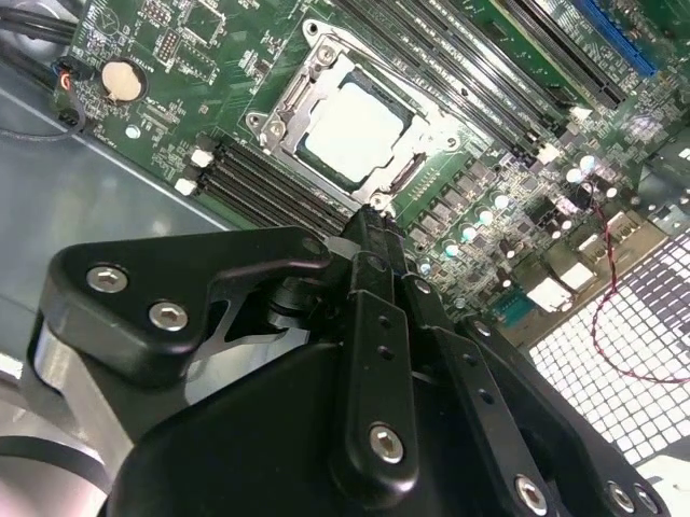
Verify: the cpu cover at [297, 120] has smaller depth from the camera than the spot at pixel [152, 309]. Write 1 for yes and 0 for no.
0
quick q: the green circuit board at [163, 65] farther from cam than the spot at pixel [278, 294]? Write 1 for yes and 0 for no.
1
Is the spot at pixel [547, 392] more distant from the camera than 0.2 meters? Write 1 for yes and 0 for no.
0
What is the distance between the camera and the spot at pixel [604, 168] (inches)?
9.5
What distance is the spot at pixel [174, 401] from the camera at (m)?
0.068
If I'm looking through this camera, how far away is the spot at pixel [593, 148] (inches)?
9.3
